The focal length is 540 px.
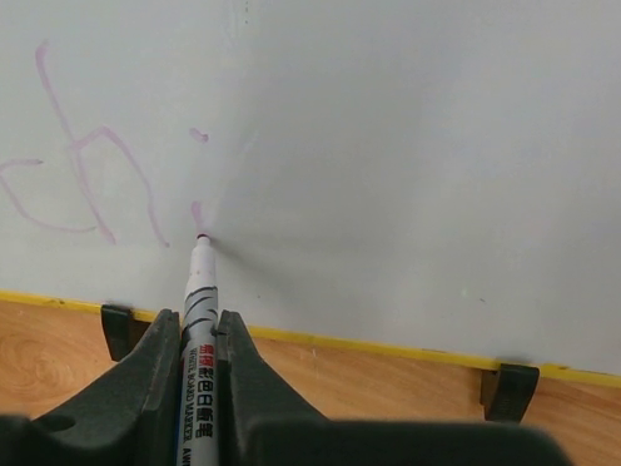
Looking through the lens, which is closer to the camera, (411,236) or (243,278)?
(411,236)

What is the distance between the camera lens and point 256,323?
222mm

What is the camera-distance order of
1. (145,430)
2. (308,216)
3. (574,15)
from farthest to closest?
(308,216), (574,15), (145,430)

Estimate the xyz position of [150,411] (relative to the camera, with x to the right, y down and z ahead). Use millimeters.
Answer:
(-24, 27, 77)

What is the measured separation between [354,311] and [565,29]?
0.372ft

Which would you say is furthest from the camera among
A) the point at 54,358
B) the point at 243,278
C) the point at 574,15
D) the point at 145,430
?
the point at 54,358

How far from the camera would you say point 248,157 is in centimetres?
17.1

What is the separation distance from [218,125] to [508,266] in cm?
10.4

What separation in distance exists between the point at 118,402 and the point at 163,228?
121 millimetres

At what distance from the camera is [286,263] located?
0.651ft

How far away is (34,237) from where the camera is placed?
0.205m

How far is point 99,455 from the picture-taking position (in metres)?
0.047

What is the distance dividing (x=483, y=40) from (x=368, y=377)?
0.151 meters

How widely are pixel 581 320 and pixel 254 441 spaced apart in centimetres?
18.5

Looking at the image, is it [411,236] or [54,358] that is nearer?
[411,236]

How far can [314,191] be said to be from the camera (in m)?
0.176

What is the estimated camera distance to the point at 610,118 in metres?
0.152

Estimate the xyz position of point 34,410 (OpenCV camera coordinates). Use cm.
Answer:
(-13.7, 8.8, 24.5)

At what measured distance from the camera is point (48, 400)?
0.247m

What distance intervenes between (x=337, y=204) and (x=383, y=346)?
0.236 feet

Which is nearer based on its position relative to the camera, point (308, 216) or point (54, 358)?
point (308, 216)

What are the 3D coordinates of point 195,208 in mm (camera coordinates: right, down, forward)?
(-41, -9, 187)

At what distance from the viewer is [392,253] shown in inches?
7.46
